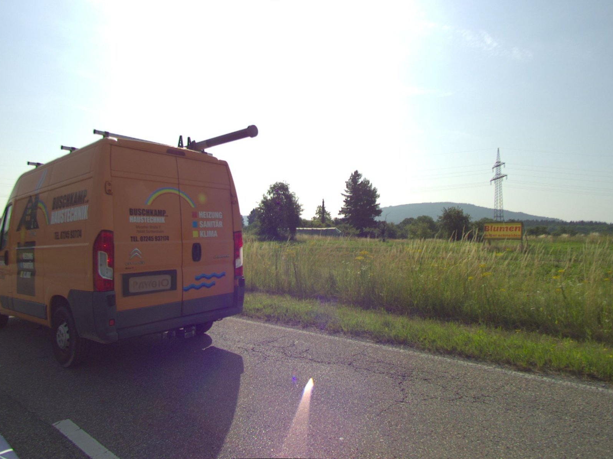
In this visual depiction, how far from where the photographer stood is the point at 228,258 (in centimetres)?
360

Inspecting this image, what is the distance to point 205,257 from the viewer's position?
3.38 metres

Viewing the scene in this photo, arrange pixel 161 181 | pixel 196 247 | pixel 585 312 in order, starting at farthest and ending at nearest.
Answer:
pixel 585 312, pixel 196 247, pixel 161 181

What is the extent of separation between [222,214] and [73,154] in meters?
2.48

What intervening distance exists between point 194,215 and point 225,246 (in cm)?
45

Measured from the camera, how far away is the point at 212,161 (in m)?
3.55

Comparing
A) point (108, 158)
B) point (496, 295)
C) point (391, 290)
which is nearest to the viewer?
point (108, 158)

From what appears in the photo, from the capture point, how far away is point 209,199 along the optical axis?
11.3 ft

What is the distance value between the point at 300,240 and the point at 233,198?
112 centimetres

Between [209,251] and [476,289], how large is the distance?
519 centimetres

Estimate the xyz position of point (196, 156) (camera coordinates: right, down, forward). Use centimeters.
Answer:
(-99, -64, 337)

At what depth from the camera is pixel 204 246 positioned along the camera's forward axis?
338 cm

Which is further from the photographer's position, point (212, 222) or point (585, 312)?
point (585, 312)

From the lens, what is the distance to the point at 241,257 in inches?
147

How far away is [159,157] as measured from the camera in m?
3.07

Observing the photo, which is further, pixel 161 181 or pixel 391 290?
pixel 391 290

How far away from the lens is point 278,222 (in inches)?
168

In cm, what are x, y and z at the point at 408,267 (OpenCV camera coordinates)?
(199, 72, 772)

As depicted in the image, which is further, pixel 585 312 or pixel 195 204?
pixel 585 312

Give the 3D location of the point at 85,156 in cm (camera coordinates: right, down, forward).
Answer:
(-240, -77, 397)

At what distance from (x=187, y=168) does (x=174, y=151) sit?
181mm

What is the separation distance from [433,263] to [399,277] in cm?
72

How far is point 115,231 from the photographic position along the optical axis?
3370 mm
